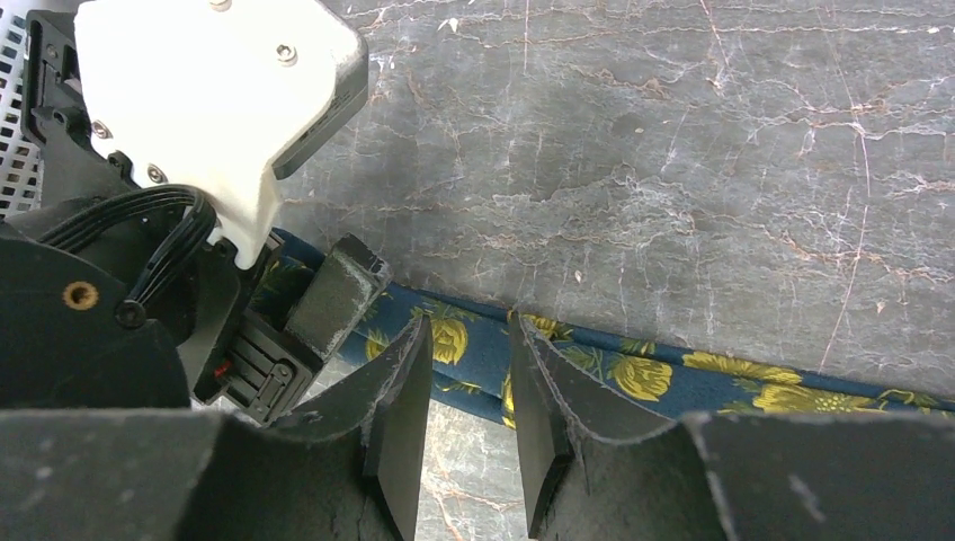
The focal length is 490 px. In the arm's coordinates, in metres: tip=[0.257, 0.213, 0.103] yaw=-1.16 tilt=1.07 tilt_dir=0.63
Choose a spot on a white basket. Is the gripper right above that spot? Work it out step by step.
White basket: pixel (21, 169)
Going straight down, the gripper lands at: (540, 332)
Gap right in the image ≈ -0.376 m
Gap up in the image ≈ 0.118 m
Image right, in the arm's axes = (cos(yaw), sin(yaw)) = (cos(-1.16), sin(-1.16)) = (0.399, -0.917)
Image up, in the arm's axes = (-sin(yaw), cos(yaw)) = (0.917, 0.399)
Move = gap right * image right + gap up * image up = -0.376 * (0.399, -0.917) + 0.118 * (0.917, 0.399) = (-0.042, 0.392) m
Goal = tip + move = (0.257, 0.213) + (-0.042, 0.392) = (0.215, 0.605) m
Distance to move = sqrt((-0.042)^2 + 0.392^2) = 0.394 m
Lined up (within 0.02 m)? 0.394 >= 0.02, so no
